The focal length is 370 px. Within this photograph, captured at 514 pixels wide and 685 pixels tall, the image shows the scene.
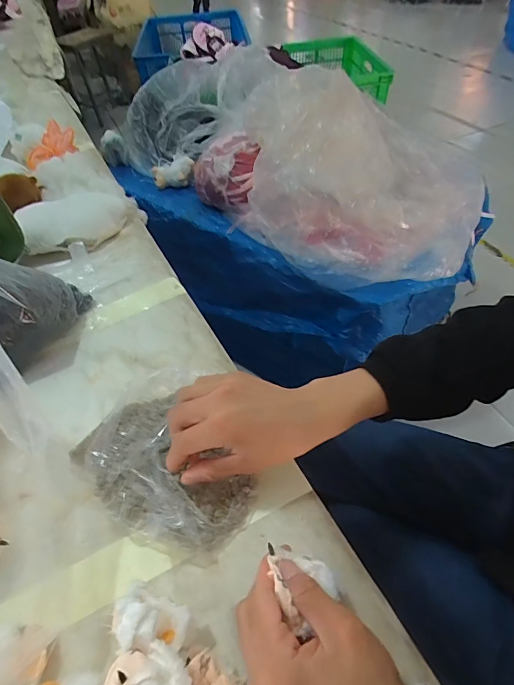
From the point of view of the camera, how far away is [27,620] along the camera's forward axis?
11.69 inches

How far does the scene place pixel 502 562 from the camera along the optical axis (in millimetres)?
386

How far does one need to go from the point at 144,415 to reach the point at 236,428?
0.477ft

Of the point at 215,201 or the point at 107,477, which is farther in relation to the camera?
the point at 215,201

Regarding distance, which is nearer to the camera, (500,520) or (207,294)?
(500,520)

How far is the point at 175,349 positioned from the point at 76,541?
0.23 meters

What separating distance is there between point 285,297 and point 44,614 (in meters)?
0.71

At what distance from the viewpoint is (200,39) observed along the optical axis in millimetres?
1640

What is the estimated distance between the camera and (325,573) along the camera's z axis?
0.859ft

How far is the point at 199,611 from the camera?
0.29m

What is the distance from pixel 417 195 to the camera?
86.5 cm

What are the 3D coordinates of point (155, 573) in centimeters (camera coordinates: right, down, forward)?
(-8.6, 19.6, 31.6)

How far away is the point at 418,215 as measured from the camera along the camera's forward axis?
2.591 feet

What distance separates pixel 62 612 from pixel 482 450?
49.6cm

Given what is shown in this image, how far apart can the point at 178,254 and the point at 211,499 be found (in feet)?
2.76

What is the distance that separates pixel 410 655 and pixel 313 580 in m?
0.09

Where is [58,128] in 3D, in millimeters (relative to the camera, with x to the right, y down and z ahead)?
(-406, -439, 761)

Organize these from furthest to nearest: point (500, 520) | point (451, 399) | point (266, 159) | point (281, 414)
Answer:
point (266, 159) → point (500, 520) → point (451, 399) → point (281, 414)

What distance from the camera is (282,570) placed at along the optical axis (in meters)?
0.27

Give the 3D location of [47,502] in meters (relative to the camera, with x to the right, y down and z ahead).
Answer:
(-0.207, 0.158, 0.366)

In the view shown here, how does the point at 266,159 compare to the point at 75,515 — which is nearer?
the point at 75,515

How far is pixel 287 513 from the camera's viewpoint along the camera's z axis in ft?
1.10

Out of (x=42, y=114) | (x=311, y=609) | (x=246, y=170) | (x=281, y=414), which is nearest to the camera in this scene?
(x=311, y=609)
